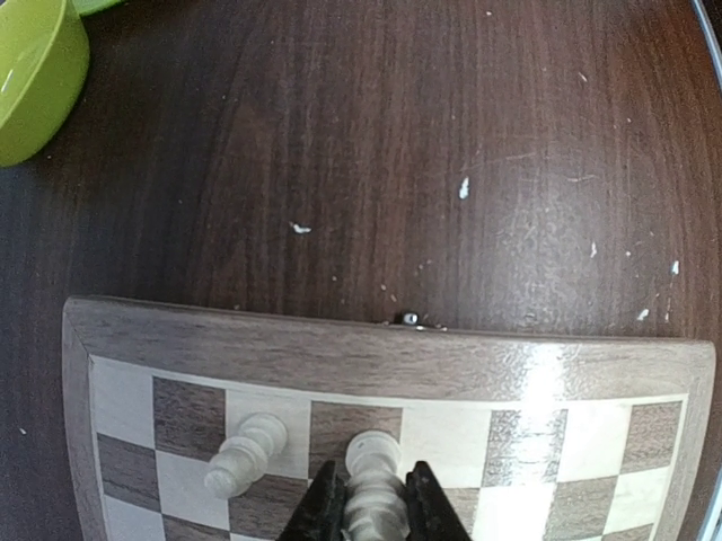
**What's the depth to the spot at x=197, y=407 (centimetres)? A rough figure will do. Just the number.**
12

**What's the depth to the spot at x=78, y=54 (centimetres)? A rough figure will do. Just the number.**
13

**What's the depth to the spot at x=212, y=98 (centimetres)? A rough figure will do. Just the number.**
15

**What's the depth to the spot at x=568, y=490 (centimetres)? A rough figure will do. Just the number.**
12

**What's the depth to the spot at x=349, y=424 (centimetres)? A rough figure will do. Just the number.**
12

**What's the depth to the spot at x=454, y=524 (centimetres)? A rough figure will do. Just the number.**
6

